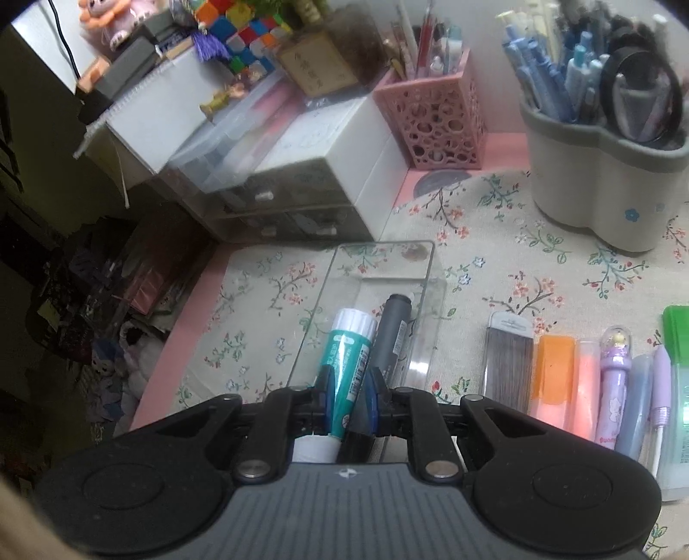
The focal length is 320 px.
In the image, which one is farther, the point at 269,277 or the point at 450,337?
the point at 269,277

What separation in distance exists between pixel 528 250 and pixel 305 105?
233 millimetres

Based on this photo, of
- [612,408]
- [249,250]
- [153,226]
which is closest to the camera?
[612,408]

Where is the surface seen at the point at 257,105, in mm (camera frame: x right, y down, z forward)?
(-73, -159, 222)

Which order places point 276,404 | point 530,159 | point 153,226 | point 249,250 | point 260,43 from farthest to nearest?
point 153,226, point 249,250, point 260,43, point 530,159, point 276,404

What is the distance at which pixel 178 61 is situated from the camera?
0.195m

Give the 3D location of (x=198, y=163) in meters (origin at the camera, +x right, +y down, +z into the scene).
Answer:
(-0.119, -0.109, 0.222)

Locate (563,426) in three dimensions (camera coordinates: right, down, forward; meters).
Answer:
(0.112, 0.066, 0.129)

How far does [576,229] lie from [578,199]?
0.110 feet

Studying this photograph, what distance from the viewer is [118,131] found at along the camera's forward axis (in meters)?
0.175

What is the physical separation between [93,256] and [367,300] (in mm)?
610

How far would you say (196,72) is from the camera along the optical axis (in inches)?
8.42

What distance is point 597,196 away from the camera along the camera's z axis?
15.2cm

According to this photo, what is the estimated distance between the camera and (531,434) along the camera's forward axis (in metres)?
0.066

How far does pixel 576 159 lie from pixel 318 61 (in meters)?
0.201

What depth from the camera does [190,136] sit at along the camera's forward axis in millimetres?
230

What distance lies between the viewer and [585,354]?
0.138 meters

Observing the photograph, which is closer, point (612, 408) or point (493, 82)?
point (612, 408)

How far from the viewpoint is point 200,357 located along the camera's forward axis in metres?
0.298

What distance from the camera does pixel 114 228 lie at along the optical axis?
2.478ft

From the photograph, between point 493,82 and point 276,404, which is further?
point 493,82

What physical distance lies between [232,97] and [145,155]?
0.085m

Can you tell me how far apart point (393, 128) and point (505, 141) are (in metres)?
0.117
